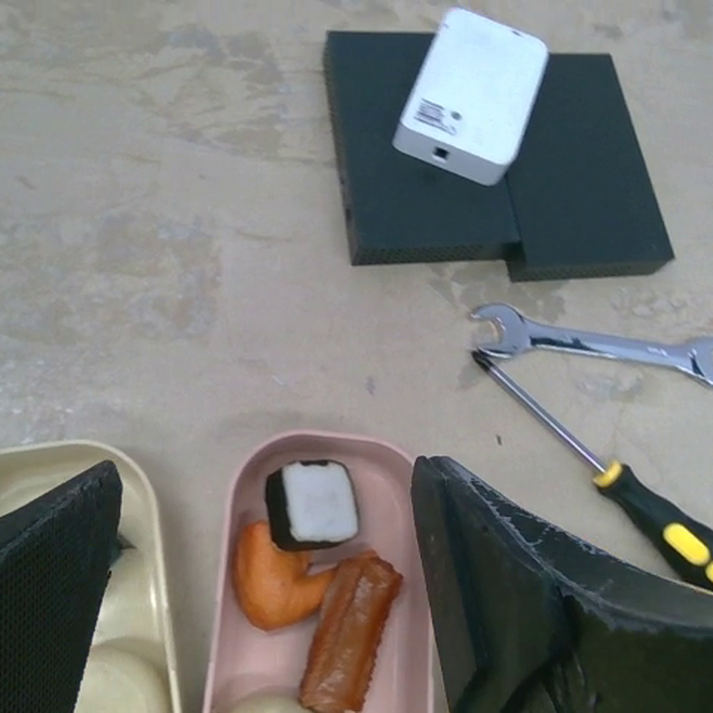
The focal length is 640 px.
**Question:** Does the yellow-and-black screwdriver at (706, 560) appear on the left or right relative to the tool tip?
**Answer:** Confirmed: right.

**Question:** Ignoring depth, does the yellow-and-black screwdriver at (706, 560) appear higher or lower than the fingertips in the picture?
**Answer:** The yellow-and-black screwdriver at (706, 560) is lower in the picture.

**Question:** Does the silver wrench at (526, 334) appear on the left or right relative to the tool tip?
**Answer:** Confirmed: right.

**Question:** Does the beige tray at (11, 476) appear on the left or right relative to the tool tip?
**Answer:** Confirmed: left.

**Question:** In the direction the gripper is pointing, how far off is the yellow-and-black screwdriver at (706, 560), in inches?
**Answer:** Still 2.4 inches.

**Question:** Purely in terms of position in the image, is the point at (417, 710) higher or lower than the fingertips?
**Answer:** In the image, the point at (417, 710) appears lower than the fingertips.

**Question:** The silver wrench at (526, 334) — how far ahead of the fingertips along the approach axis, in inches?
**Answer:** Roughly 7.4 inches.

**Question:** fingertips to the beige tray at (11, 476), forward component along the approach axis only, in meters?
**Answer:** Approx. 0.087 meters.

